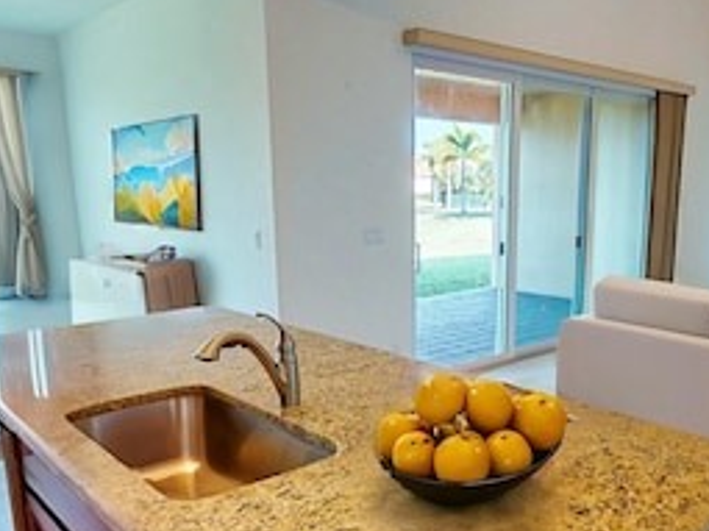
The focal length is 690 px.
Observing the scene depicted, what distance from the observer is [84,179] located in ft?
19.7

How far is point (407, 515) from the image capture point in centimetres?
100

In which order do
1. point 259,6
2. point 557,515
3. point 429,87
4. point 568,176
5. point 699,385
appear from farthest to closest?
point 568,176 > point 429,87 > point 259,6 > point 699,385 > point 557,515

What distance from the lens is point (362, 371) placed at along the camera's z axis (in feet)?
5.85

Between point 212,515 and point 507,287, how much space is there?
4.05 m

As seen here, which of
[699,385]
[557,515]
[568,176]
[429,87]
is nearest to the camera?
[557,515]

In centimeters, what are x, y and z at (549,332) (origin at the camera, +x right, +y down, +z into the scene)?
(162, 56, 542)

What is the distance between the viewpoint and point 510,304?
4889 mm

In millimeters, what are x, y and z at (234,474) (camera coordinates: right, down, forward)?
(-274, 506, 1648)

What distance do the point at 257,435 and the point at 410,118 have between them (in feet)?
9.91

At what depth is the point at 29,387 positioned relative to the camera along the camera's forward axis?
1.75 m

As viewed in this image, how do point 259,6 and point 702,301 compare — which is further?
point 259,6

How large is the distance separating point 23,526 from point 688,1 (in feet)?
19.8

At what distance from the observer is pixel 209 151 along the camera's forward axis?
431 centimetres

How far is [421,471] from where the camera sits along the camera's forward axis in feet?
3.08

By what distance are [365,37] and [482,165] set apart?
1.24m

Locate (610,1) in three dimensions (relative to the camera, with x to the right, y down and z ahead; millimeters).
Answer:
(1915, -1920, 5044)

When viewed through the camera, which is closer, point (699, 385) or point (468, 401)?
point (468, 401)

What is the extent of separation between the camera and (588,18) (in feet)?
16.1

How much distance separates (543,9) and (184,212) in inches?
107

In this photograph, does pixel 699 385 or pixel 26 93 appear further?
pixel 26 93

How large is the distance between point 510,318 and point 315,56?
2279mm

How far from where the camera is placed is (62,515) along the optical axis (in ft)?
4.84
